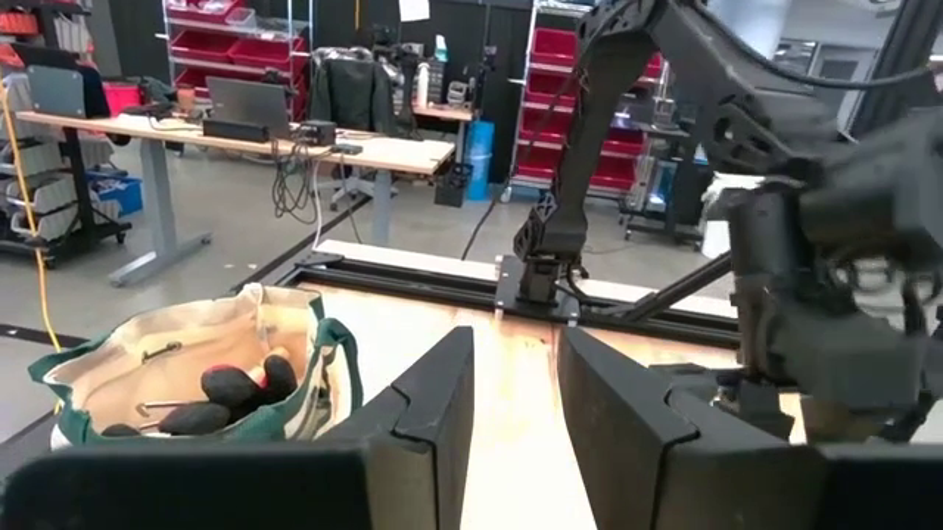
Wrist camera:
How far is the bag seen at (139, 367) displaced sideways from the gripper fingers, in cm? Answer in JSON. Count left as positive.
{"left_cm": 25.0}
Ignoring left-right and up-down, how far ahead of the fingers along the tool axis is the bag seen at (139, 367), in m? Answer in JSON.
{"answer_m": 0.194}
